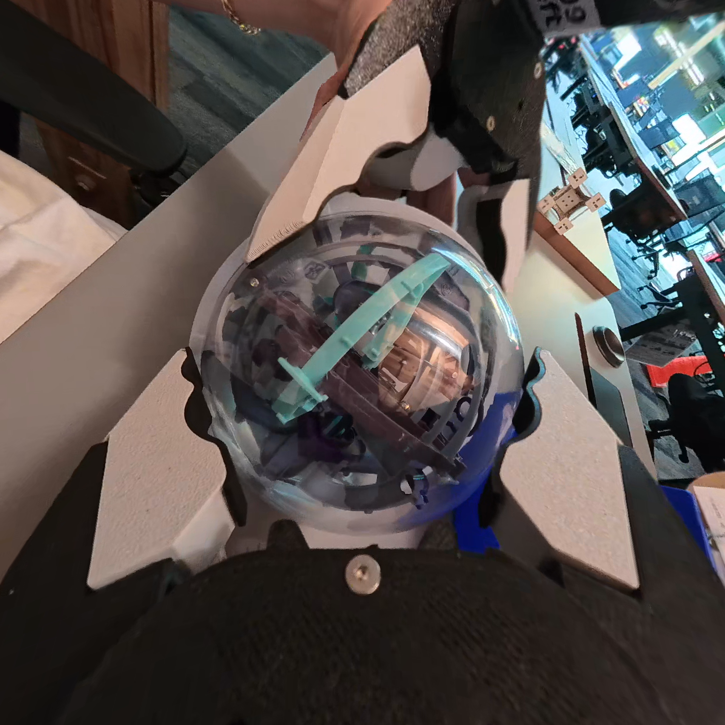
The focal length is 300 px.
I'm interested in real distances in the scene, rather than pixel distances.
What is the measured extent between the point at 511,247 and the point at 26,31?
43.1cm

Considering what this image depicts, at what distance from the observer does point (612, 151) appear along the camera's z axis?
2.634 m

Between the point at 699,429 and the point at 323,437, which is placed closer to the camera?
the point at 323,437

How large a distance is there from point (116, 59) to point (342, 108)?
0.757 metres

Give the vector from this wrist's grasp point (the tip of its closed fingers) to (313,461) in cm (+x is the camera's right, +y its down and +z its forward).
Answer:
(-1.8, 5.2, -3.7)

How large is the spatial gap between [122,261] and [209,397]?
0.483 ft

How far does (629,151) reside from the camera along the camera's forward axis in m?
2.475

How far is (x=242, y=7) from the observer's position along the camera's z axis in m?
0.203

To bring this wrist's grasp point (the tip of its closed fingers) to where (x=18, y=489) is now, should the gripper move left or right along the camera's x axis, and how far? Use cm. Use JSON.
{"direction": "left", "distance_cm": 15.9}

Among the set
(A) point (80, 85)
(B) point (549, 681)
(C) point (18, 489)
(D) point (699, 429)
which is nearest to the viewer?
(B) point (549, 681)

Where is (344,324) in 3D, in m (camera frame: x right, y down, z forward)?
(-0.006, -0.013, 0.105)

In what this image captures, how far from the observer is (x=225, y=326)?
120 millimetres

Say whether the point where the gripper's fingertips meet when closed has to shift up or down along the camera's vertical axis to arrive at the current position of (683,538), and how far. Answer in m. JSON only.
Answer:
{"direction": "down", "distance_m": 0.048}

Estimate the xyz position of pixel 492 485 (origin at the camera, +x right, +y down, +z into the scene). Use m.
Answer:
(0.030, 0.028, 0.070)

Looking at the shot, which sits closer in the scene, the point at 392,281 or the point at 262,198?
the point at 392,281

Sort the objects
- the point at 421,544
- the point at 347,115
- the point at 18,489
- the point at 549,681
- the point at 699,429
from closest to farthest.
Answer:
the point at 549,681 < the point at 347,115 < the point at 18,489 < the point at 421,544 < the point at 699,429

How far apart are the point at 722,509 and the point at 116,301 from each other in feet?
1.711

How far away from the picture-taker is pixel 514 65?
138 mm

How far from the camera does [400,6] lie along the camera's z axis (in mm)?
107

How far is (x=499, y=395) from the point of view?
12.1cm

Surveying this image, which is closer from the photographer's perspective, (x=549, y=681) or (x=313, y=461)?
(x=549, y=681)

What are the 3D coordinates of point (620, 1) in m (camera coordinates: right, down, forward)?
(0.093, -0.130, 0.110)

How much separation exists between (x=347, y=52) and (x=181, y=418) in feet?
0.687

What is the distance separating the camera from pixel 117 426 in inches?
3.22

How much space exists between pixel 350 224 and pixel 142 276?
16.1 centimetres

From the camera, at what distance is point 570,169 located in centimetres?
89.9

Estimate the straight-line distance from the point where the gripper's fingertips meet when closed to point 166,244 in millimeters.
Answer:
170
